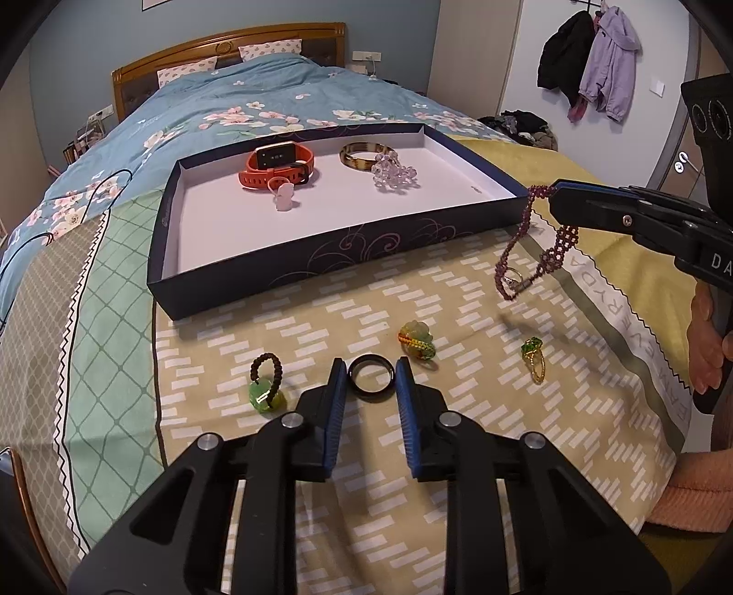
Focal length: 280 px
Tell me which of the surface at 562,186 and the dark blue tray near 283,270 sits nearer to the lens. surface at 562,186
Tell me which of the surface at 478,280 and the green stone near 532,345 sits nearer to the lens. green stone near 532,345
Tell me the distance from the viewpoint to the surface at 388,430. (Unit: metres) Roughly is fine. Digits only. 0.11
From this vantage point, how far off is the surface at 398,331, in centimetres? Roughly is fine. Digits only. 15
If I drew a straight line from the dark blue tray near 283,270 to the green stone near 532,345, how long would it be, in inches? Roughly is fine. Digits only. 6
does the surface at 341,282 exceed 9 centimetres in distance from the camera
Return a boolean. true
